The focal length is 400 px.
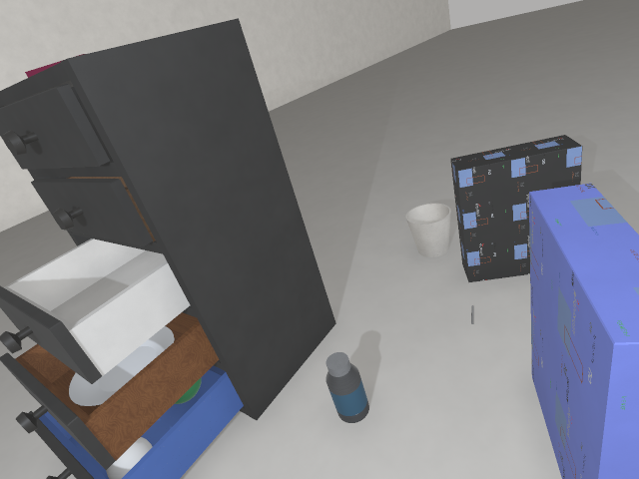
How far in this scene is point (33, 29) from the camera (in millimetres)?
1952

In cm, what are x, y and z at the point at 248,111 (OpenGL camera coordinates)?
(-9.2, 16.6, -51.2)

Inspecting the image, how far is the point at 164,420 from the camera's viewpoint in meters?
0.602

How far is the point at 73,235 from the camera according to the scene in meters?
0.615

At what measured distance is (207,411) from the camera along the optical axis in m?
0.538

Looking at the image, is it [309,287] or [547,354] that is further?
[309,287]

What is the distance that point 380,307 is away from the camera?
723 mm

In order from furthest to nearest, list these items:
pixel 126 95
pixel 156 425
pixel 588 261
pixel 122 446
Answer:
1. pixel 156 425
2. pixel 122 446
3. pixel 126 95
4. pixel 588 261

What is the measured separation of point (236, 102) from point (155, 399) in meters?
0.377

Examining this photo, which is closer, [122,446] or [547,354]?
[547,354]

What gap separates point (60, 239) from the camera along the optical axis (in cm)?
161.1

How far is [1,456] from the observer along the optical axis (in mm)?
653

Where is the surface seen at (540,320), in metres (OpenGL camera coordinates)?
(0.235, -0.086, -0.420)

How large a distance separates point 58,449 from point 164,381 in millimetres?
174

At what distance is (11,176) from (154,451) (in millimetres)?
2088

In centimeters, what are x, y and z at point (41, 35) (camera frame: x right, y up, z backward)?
(-138.9, 102.0, -197.8)

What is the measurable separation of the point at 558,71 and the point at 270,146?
1837 millimetres

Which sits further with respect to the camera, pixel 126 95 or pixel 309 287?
pixel 309 287

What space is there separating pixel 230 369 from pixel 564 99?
1.542m

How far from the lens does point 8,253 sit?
1.622 metres

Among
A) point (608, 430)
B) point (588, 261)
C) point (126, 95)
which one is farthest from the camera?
point (126, 95)

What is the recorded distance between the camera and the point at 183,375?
1.650ft

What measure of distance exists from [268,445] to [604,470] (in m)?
0.393
